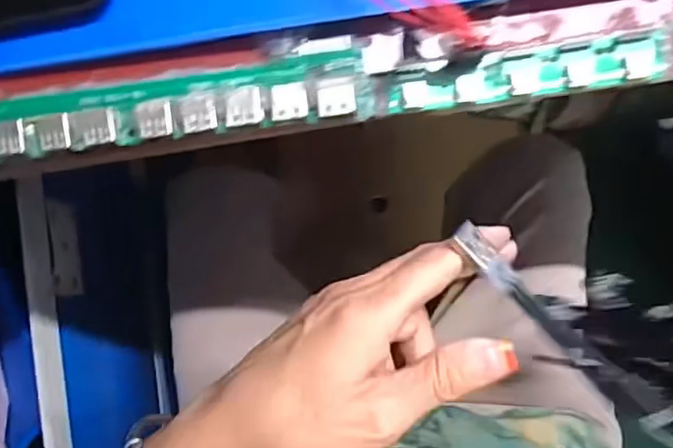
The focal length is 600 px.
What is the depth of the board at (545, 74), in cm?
22.5
